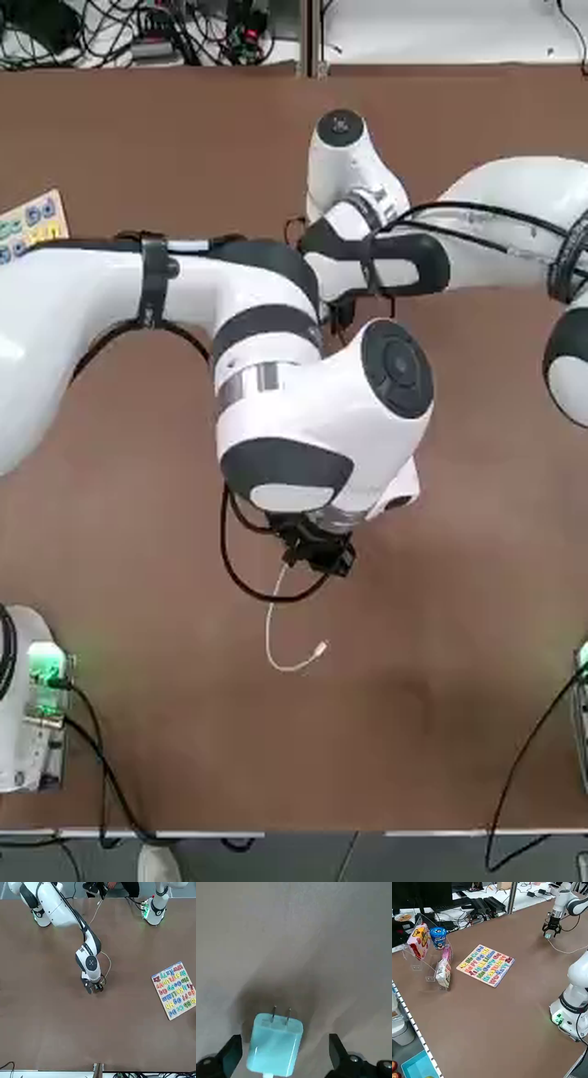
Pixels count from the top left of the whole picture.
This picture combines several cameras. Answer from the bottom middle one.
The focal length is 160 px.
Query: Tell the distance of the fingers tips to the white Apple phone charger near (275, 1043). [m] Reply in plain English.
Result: Estimated at 0.031m.
